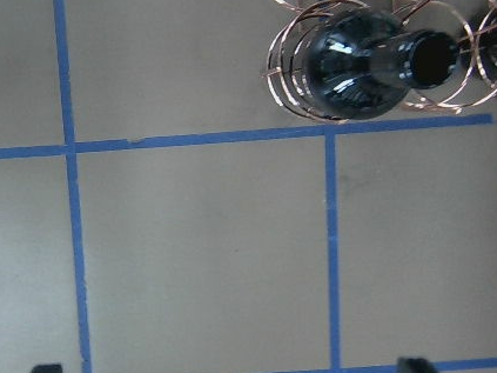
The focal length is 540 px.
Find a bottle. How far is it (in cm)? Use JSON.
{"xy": [362, 65], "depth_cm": 31.5}
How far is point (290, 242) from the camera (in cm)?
51.6
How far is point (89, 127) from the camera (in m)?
0.505
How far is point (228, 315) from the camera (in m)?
0.524
